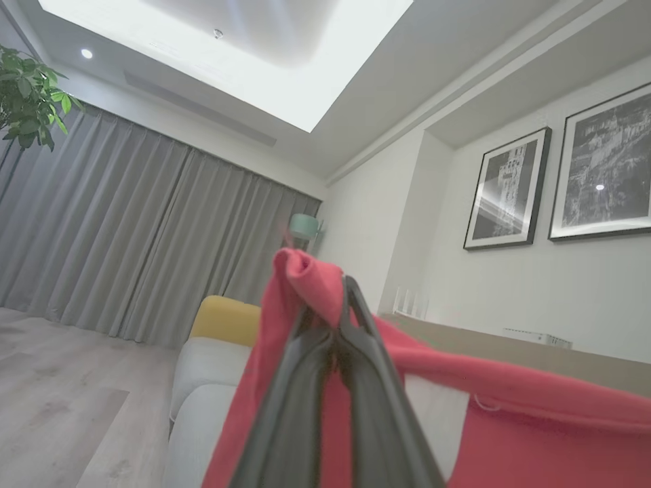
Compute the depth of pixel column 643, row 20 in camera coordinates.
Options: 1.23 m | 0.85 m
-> 1.23 m
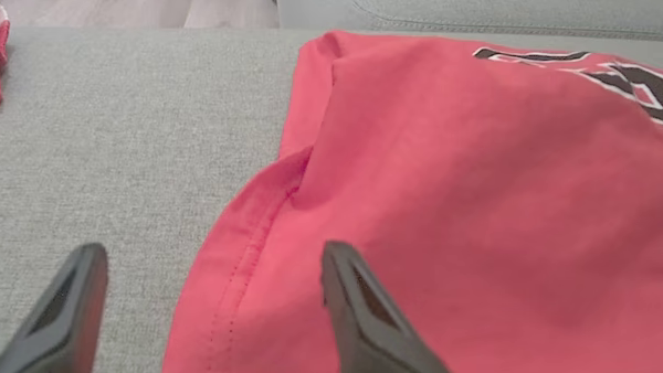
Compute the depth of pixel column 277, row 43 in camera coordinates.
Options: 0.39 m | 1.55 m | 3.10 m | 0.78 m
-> 0.39 m
